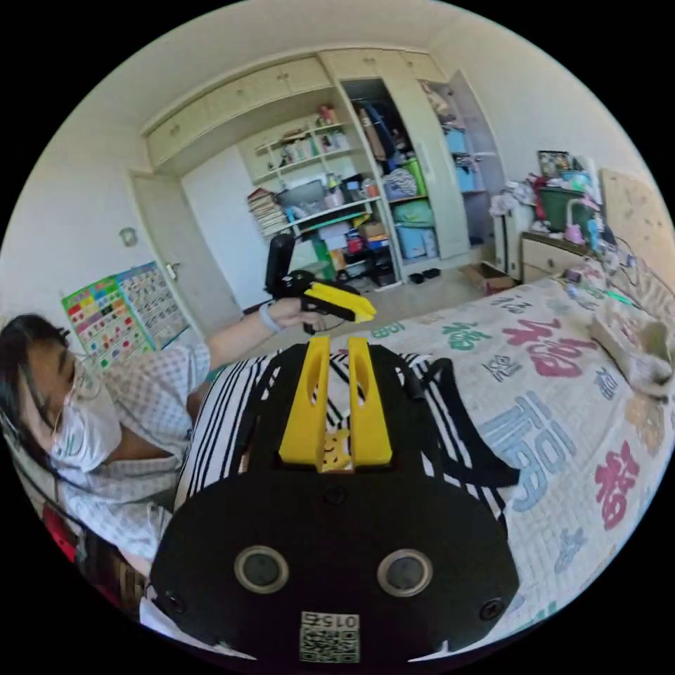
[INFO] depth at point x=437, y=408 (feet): 1
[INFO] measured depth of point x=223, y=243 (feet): 7
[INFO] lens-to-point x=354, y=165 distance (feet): 6
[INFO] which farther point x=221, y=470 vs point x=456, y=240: point x=456, y=240
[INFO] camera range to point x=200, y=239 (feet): 7
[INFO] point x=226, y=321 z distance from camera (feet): 8
